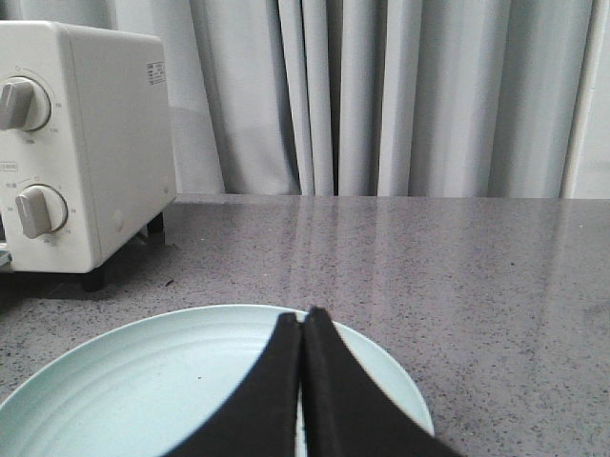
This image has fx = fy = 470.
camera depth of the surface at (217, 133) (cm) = 69
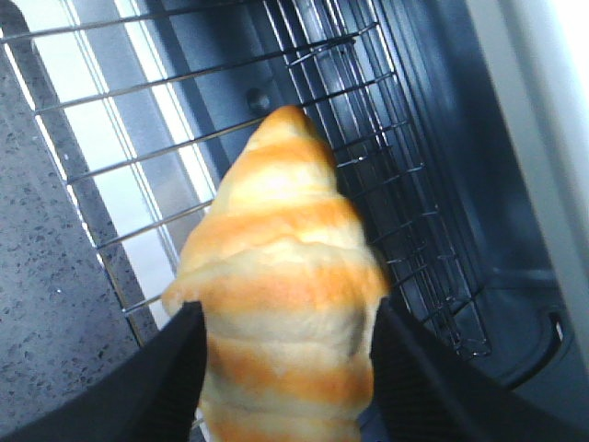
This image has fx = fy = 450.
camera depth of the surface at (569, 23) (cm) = 8
